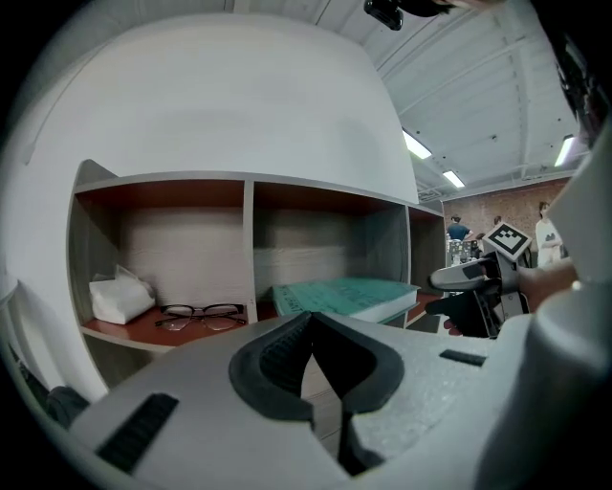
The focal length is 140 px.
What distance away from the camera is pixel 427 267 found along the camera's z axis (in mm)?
420

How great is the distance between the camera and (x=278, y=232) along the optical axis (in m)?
0.300

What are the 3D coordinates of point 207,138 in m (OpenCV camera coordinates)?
(-0.224, -0.233, 0.239)

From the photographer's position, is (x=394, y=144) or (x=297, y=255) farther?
(x=394, y=144)

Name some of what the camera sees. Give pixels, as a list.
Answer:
- brick wall [521,192]

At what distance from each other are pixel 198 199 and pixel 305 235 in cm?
22.2

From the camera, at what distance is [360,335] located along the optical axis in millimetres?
63

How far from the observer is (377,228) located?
35.0 centimetres

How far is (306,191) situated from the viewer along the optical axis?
0.683 ft

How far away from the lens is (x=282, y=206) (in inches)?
11.19

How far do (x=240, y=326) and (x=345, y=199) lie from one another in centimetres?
27.0

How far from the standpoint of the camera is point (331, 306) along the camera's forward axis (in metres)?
0.191

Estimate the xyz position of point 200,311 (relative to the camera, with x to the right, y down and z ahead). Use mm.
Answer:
(-177, 111, 189)

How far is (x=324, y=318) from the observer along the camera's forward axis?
90mm

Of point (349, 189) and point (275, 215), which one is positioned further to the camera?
point (275, 215)

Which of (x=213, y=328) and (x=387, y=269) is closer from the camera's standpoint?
(x=213, y=328)

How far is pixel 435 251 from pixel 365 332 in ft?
1.698

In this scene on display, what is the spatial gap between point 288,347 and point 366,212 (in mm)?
352
